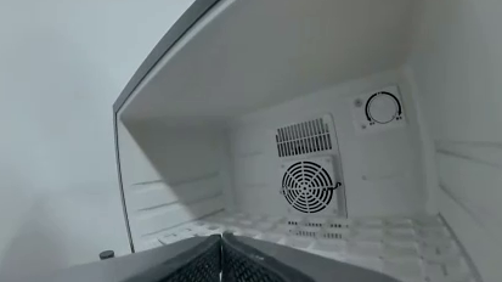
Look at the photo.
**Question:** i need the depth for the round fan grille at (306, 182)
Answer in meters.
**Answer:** Around 0.248 meters.

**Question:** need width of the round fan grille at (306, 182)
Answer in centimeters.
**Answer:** Around 7.6 centimeters.

